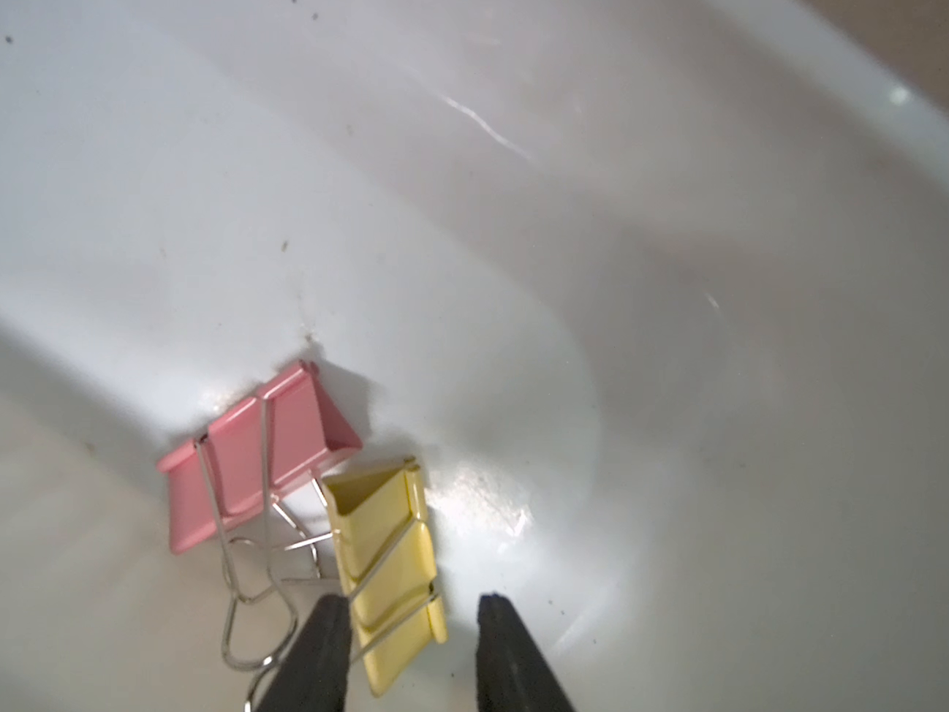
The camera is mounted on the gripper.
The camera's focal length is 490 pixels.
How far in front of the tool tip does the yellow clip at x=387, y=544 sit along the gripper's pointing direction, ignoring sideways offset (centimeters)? 3 centimetres
